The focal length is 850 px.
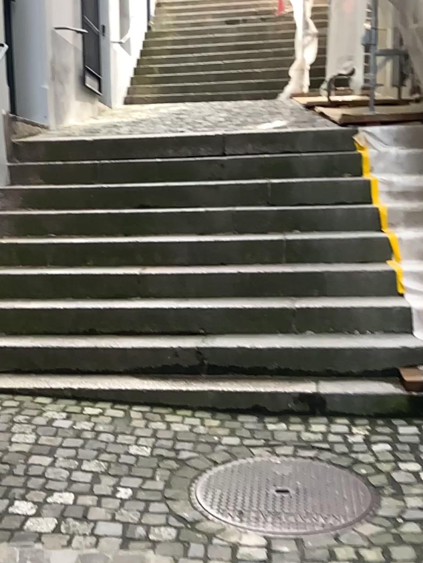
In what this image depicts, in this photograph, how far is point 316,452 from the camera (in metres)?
3.69

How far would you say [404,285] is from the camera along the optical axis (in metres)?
4.93

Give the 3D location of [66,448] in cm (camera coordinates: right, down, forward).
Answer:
(-63, 72, 359)

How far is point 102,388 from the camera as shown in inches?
165

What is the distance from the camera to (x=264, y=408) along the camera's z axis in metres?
4.15

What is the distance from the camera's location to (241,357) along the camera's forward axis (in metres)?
4.49

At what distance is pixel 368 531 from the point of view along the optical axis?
2.96 m

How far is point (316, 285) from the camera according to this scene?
5.01 m

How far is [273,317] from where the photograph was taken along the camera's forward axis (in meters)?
4.79

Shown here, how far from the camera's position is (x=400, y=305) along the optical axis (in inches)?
188
